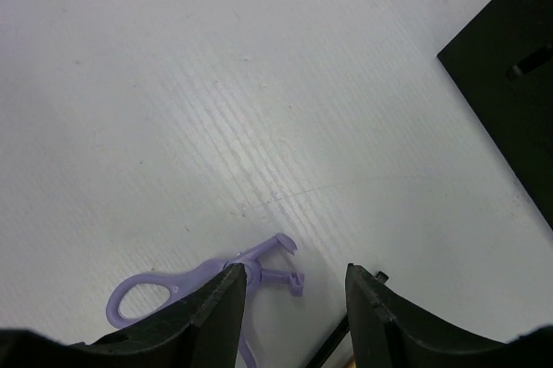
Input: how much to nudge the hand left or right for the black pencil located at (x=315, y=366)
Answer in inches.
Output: Right by 0.5 inches.
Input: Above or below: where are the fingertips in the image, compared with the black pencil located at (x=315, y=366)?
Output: Above.
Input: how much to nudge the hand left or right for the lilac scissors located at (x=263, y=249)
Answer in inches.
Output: Left by 0.6 inches.
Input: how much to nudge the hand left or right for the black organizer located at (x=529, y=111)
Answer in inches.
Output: Right by 4.4 inches.
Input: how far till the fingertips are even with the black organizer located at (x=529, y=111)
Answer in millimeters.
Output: 70 millimeters.
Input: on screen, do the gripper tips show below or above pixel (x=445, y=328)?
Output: Above.
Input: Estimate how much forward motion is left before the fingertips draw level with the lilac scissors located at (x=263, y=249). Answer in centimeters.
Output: 3.0 centimeters.
